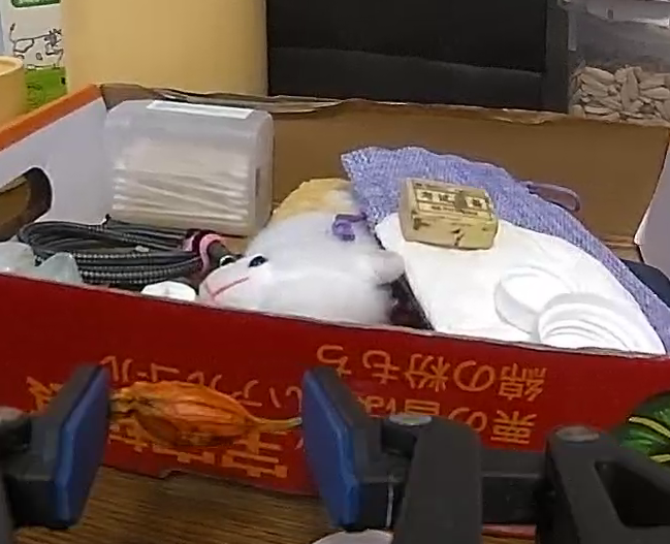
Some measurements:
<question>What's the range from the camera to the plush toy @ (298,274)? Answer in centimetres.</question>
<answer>The camera is 23.7cm from the plush toy @ (298,274).</answer>
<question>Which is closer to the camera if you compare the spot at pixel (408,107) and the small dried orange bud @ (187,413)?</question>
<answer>The small dried orange bud @ (187,413) is the nearer one.</answer>
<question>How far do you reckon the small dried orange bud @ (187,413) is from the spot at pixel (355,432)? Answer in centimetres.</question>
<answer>Best guess: 6.1cm.</answer>
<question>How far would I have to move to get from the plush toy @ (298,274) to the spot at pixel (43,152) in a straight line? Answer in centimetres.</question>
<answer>approx 19.0cm</answer>
